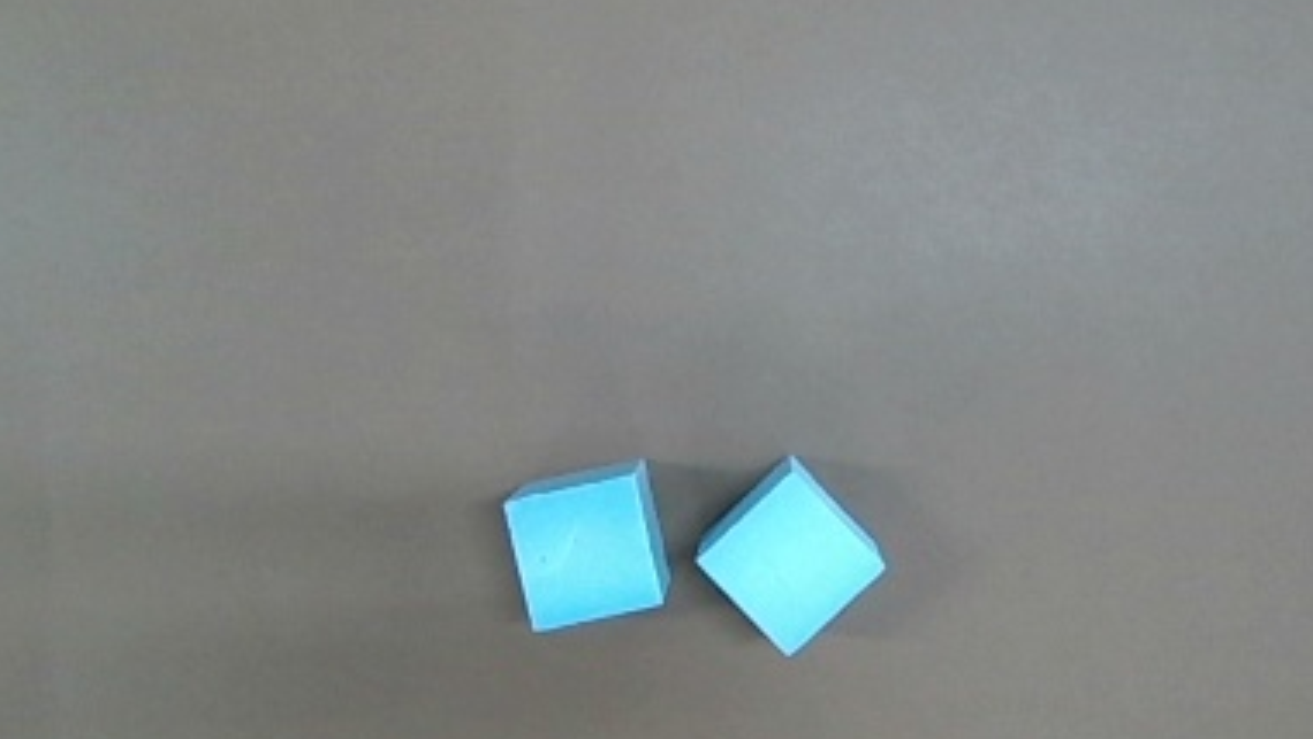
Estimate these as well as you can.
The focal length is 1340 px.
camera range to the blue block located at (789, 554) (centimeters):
60
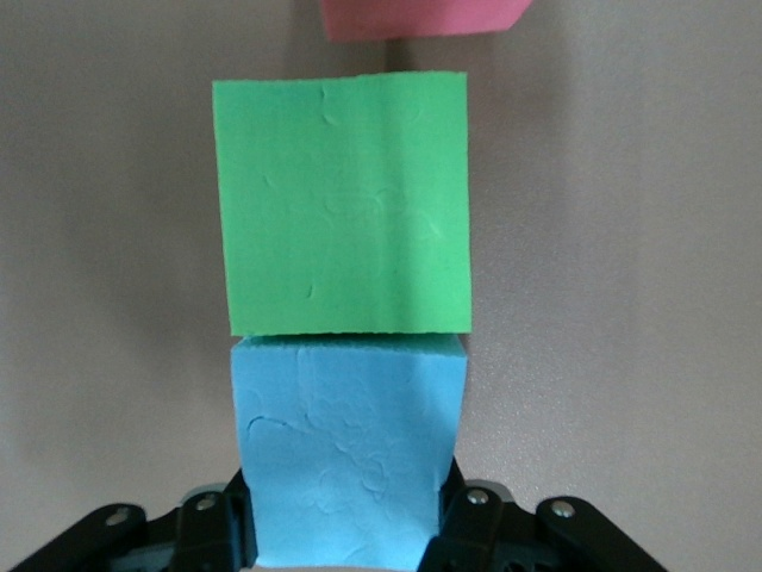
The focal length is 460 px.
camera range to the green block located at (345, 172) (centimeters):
11
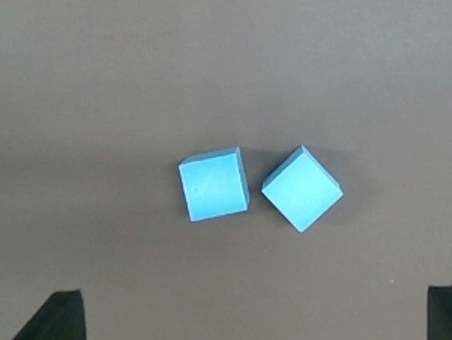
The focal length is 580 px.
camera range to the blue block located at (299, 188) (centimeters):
60
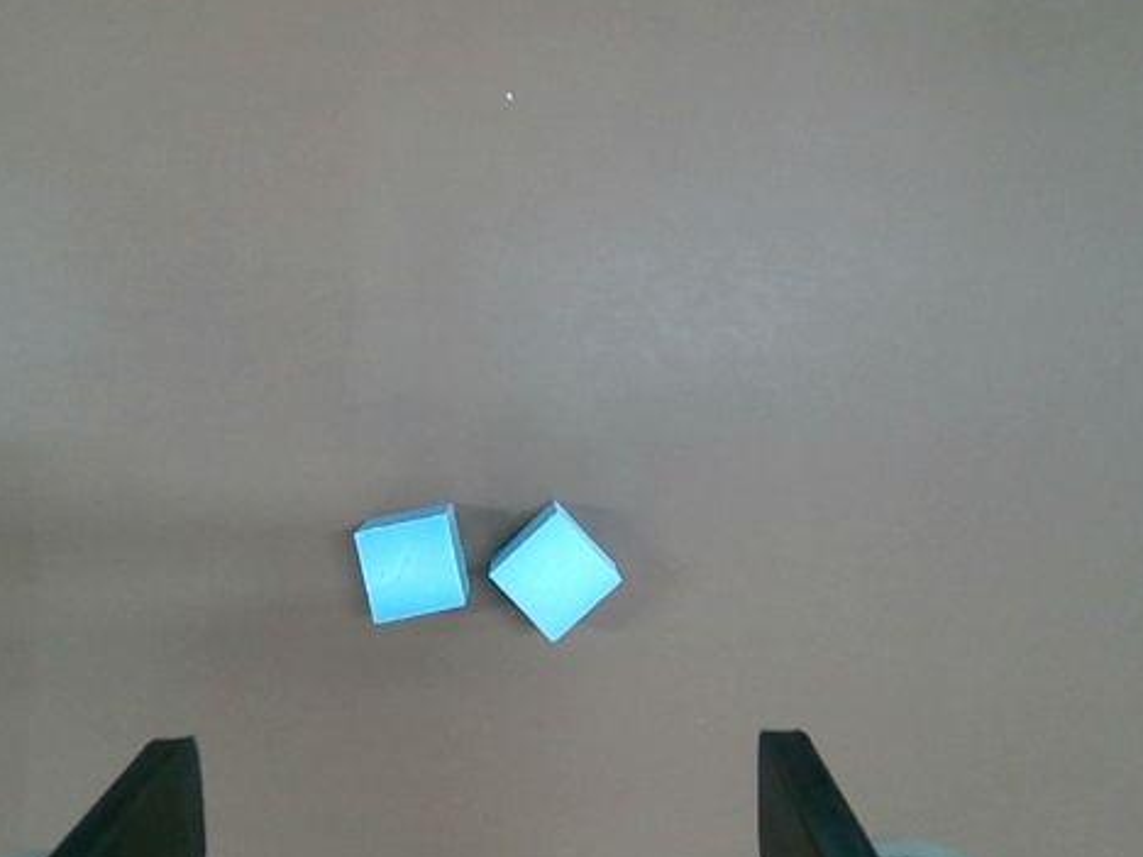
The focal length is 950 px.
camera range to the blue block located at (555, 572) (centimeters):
60
